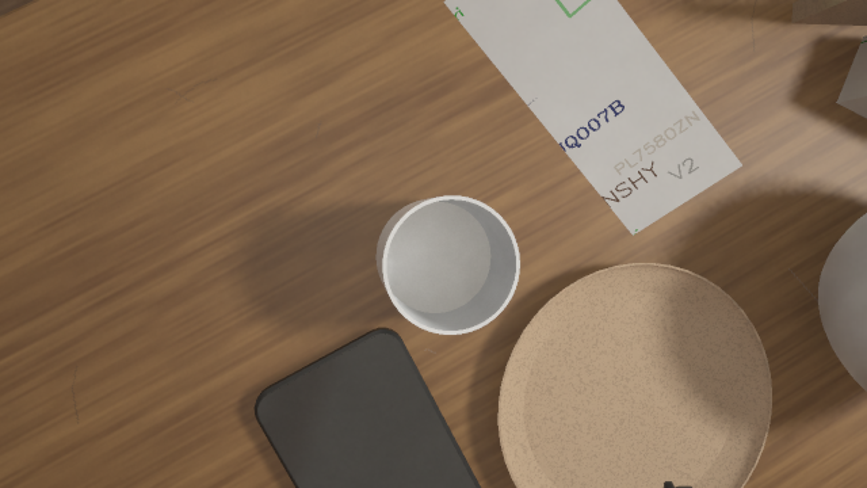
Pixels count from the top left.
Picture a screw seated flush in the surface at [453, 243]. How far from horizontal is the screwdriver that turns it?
90 degrees
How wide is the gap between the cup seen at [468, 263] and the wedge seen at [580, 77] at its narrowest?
2.1 inches
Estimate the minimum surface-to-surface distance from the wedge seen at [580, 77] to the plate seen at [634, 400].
0.6 inches
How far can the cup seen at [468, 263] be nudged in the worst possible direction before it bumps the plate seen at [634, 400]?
1.0 inches
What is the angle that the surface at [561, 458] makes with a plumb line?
90 degrees
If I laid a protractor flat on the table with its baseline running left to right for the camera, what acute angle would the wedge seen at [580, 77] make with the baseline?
49 degrees
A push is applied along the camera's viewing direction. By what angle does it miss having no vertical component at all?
81 degrees
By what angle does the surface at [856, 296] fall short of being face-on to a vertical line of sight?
82 degrees
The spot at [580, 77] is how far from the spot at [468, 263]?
3.9 inches
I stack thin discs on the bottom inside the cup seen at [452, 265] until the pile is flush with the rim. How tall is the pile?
1.7 inches
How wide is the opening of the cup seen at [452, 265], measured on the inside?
2.0 inches
